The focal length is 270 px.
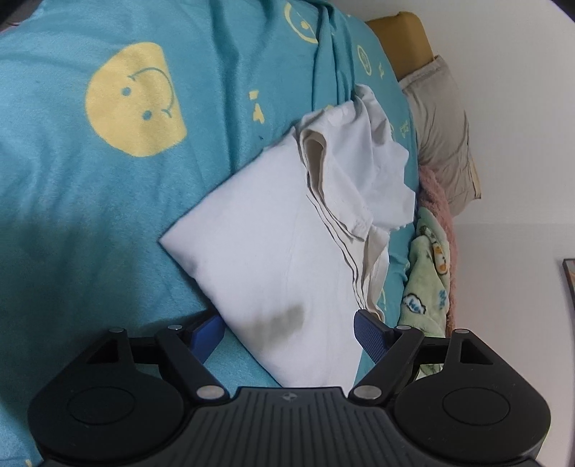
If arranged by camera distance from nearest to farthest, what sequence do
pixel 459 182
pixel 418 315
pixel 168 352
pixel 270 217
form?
1. pixel 168 352
2. pixel 270 217
3. pixel 418 315
4. pixel 459 182

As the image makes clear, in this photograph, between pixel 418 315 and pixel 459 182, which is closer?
pixel 418 315

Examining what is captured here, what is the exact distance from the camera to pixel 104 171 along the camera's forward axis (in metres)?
0.10

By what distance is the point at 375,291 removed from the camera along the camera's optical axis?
33.7 centimetres

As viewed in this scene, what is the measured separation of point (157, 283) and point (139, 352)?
1.73 inches

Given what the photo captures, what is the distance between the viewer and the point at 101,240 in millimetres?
100

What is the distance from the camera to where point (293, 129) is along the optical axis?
8.96 inches

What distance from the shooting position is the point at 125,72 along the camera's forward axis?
0.328ft

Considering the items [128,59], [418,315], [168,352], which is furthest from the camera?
[418,315]

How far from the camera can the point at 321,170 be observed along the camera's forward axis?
239mm

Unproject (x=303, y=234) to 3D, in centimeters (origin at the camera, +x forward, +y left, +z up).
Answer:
(22.1, -1.0, 1.5)

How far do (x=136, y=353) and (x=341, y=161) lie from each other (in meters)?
0.27

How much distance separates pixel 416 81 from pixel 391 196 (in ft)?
2.32

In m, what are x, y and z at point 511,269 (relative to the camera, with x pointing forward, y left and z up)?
(0.933, -1.021, -0.080)

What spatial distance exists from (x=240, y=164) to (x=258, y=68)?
0.10 m

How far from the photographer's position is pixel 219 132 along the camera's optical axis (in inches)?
6.35

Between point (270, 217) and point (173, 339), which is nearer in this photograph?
point (173, 339)

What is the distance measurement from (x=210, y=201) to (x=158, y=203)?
0.03 meters

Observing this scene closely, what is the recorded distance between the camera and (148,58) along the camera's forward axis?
10.8cm

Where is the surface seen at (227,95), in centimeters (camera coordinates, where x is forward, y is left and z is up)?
(16.5, 4.5, 11.3)

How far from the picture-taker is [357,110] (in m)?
0.32

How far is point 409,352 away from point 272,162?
159 millimetres

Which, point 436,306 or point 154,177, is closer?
point 154,177
